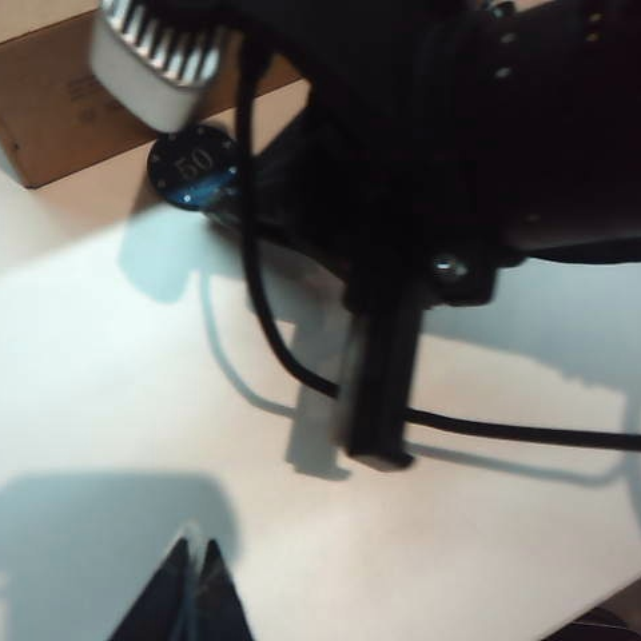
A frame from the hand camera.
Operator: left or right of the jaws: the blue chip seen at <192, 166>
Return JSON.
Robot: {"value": "left"}
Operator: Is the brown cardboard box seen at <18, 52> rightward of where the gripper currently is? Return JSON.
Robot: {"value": false}
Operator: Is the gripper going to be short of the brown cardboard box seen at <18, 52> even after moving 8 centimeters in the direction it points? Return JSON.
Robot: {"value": true}
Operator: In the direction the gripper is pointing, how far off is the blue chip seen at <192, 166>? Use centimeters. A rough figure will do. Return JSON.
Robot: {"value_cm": 18}
